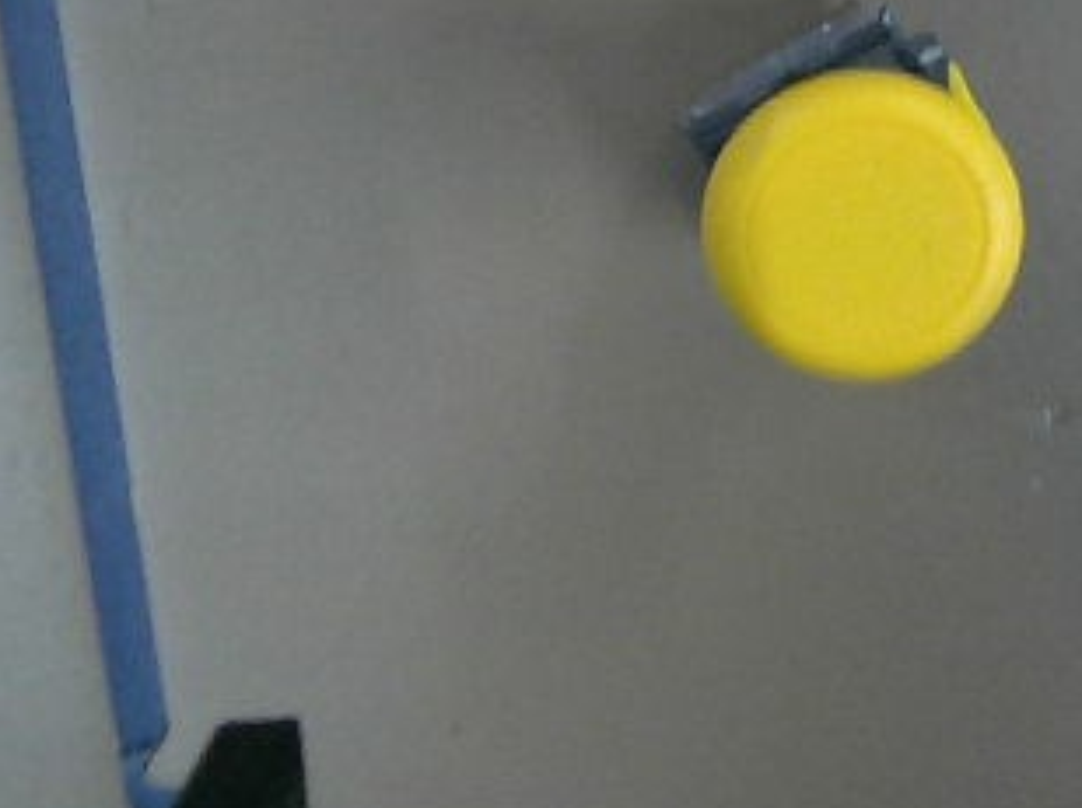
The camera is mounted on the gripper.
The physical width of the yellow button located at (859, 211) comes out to 3.9 centimeters.
